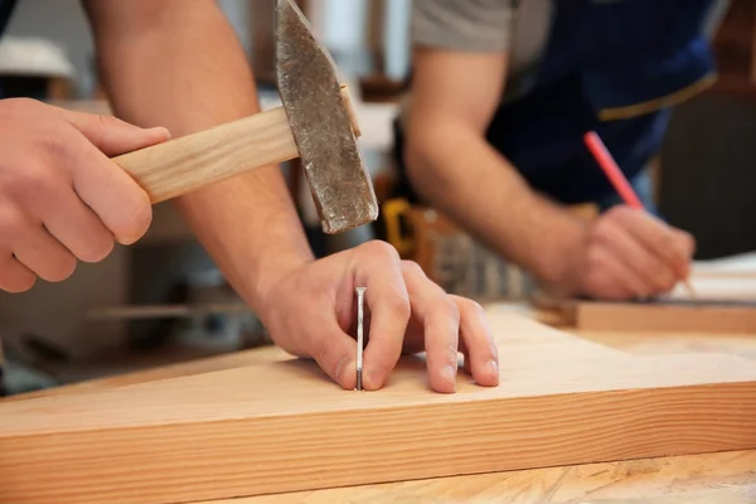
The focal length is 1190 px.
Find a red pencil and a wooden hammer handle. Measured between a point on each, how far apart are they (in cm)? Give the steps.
Red pencil: pixel (619, 180), depth ≈ 108.6 cm
Wooden hammer handle: pixel (211, 155), depth ≈ 65.4 cm
Difference across the image ≈ 31.2 cm
Depth difference = 108.6 − 65.4 = 43.2 cm
Straight-line distance = √(difference across the image² + depth difference²) = √(31.2² + 43.2²) = 53.3 cm
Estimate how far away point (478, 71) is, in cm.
115.5
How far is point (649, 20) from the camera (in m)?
1.18
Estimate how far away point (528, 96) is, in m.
1.27
